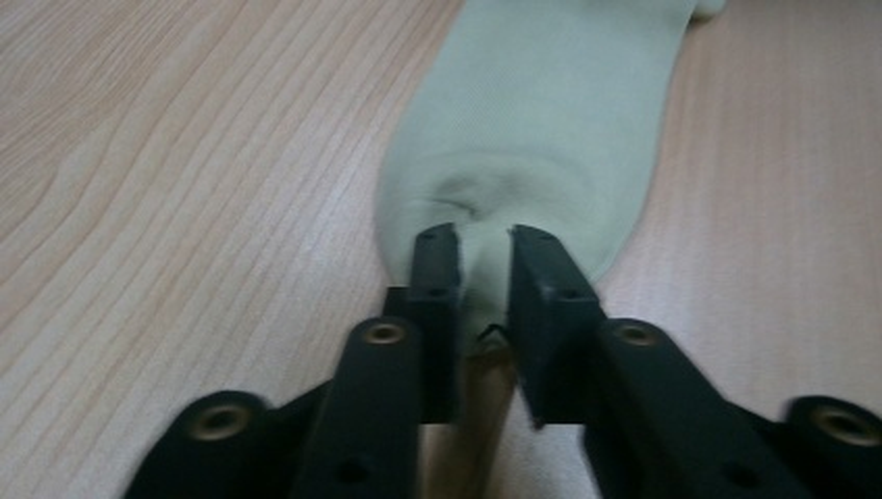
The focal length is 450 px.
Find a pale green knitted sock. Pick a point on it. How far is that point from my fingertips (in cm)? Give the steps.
Where the fingertips would meet: pixel (479, 279), depth ≈ 11.4 cm
Pale green knitted sock: pixel (525, 142), depth ≈ 13.1 cm
Forward = object depth - fingertip depth = 13.1 - 11.4 = 1.7 cm
Right of the fingertips ≈ 1.5 cm
Down from the fingertips ≈ -3.9 cm
Distance = √(forward² + right² + down²) = √(1.7² + 1.5² + (-3.9)²) = 4.5 cm
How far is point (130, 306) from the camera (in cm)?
11.1
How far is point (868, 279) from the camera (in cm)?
12.0
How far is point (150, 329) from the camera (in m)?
0.109
